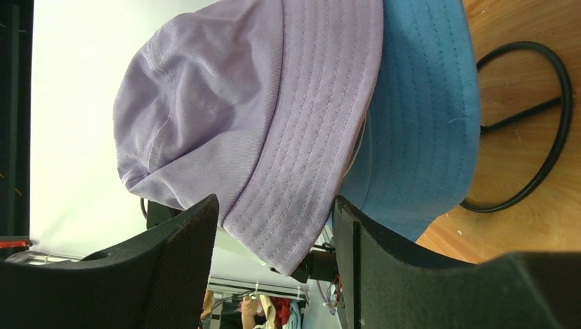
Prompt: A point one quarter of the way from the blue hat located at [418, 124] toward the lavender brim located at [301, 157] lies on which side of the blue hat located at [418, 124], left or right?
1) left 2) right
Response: 1

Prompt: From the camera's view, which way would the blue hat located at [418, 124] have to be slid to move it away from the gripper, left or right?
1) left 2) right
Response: 2

